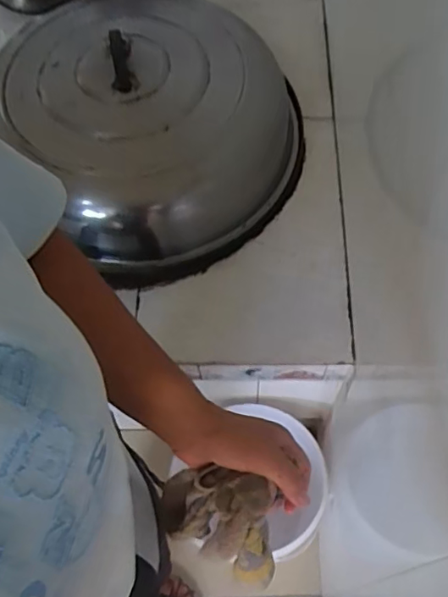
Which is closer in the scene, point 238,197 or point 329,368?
point 329,368

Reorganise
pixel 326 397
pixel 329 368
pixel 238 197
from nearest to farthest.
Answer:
pixel 329 368, pixel 238 197, pixel 326 397

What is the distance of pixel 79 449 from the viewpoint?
0.284 meters

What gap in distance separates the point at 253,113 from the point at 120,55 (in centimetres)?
21.9

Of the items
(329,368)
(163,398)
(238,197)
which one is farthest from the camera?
(238,197)

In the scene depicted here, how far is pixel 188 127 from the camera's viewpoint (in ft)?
3.051

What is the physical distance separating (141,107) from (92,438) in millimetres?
714

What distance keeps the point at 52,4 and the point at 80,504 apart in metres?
1.114

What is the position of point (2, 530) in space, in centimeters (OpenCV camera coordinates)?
(-9.8, 10.2, 24.2)

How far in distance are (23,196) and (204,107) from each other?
22.99 inches

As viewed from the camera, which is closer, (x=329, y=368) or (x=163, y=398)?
(x=163, y=398)

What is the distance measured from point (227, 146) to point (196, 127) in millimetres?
56

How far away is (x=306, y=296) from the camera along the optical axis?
3.022 ft

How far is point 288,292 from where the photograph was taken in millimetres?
924

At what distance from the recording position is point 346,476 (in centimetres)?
107.1

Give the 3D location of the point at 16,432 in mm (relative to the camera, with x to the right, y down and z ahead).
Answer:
(-93, 60, 252)

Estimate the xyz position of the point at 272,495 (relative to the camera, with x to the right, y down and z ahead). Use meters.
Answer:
(0.039, 0.159, 0.437)

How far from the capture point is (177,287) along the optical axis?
0.923 metres

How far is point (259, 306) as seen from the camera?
0.914 metres

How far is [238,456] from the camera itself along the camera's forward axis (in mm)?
431

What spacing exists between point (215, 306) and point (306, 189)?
0.287 m

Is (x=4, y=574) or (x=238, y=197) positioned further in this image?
(x=238, y=197)

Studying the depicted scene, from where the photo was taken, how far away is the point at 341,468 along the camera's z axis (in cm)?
108.4
